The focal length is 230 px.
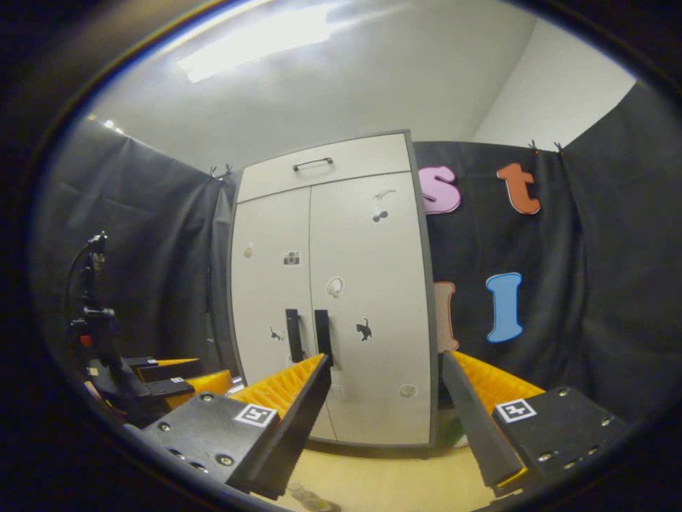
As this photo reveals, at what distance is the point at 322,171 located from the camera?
582mm

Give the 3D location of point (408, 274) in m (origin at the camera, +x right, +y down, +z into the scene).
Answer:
(0.141, 0.045, 0.462)

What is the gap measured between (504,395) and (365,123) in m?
2.620

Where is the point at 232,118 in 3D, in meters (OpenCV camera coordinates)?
(-1.222, -1.598, 1.770)

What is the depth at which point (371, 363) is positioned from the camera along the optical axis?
1.469ft

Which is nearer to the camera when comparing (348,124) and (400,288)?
(400,288)

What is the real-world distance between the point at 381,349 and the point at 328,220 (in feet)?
1.170

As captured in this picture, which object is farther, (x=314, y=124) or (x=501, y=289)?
(x=314, y=124)

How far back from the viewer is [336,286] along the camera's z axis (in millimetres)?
504

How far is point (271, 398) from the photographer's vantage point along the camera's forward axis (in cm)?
8.9

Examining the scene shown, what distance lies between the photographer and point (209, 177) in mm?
1006

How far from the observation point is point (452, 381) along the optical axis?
0.110 metres

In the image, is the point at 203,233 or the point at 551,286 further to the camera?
the point at 203,233

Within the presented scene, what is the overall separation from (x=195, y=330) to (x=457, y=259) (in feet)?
4.048

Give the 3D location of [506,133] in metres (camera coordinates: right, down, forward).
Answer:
(1.376, -1.268, 1.322)

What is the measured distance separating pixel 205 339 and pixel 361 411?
2.904ft

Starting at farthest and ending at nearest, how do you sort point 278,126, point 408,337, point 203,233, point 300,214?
point 278,126 > point 203,233 > point 300,214 > point 408,337

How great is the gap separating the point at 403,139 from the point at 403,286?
456 mm

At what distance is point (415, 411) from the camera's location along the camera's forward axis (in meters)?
0.392

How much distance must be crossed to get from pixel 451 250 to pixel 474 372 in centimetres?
77.3

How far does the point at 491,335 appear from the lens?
70.2cm

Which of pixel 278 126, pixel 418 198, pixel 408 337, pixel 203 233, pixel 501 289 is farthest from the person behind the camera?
pixel 278 126

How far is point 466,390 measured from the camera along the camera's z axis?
8.4 centimetres
